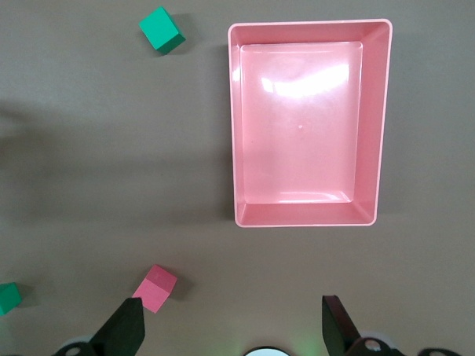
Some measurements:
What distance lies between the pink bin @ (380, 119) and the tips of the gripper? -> 42.0 centimetres
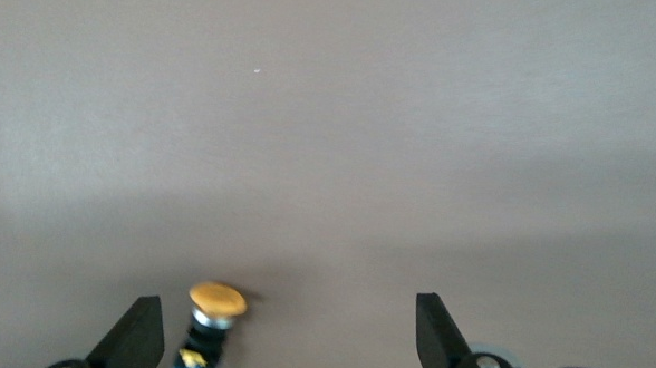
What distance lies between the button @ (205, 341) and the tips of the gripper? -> 17.9 centimetres
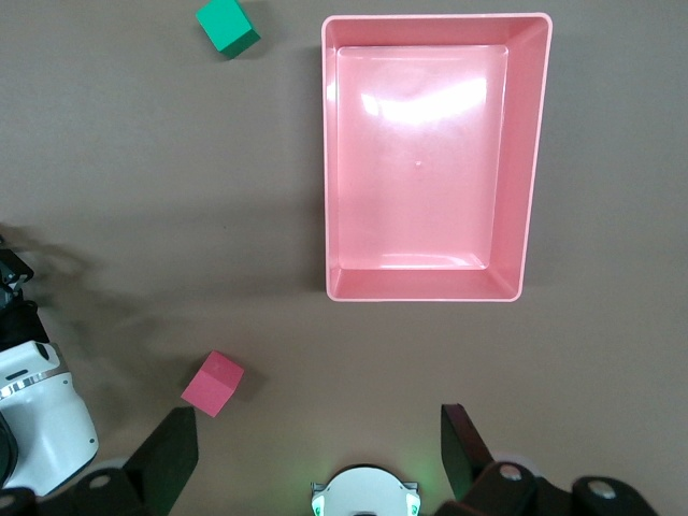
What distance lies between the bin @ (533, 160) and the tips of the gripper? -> 41.8 centimetres
